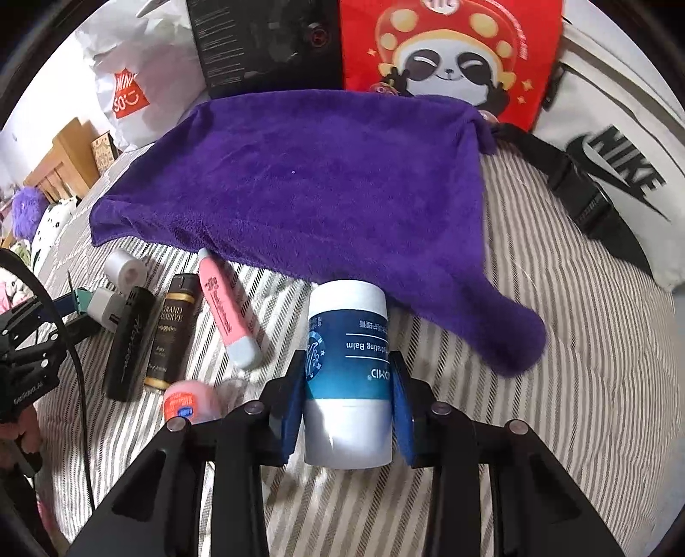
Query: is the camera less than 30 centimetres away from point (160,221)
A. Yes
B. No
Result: A. Yes
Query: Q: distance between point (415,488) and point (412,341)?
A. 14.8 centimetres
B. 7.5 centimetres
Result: B. 7.5 centimetres
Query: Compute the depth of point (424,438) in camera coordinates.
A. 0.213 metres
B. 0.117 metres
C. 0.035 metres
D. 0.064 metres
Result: D. 0.064 metres
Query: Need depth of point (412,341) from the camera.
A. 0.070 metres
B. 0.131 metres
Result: B. 0.131 metres
